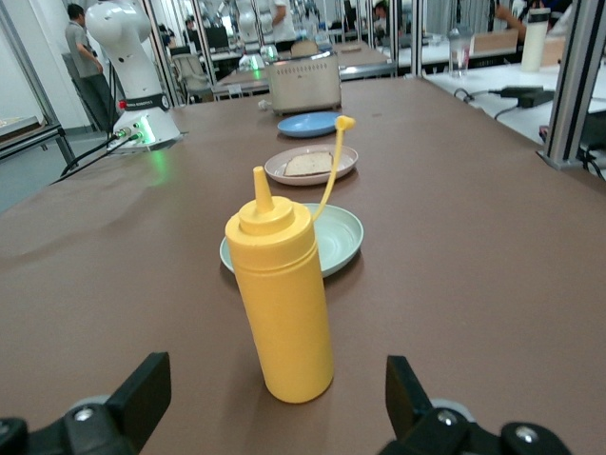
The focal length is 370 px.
Operator: what's the real distance the bottle @ 282,304 to point 457,280
[a] 25.5 cm
[b] 16.8 cm
[c] 38.7 cm
[d] 58.8 cm
Robot: a
Operator: Is point 346,222 more in the foreground than the bottle @ 282,304?
[a] No
[b] Yes
Robot: a
Operator: Compute the norm of the vector from point 341,201 to point 346,222.
[a] 11.4 cm
[b] 42.8 cm
[c] 22.1 cm
Robot: a
Operator: I'm wondering how far point 240,395 is from point 490,207.
[a] 45.4 cm
[b] 82.5 cm
Robot: a
Operator: What distance is point 490,207 from the camera at?
[a] 171.2 cm
[b] 299.0 cm
[c] 98.0 cm
[d] 56.1 cm
Robot: d
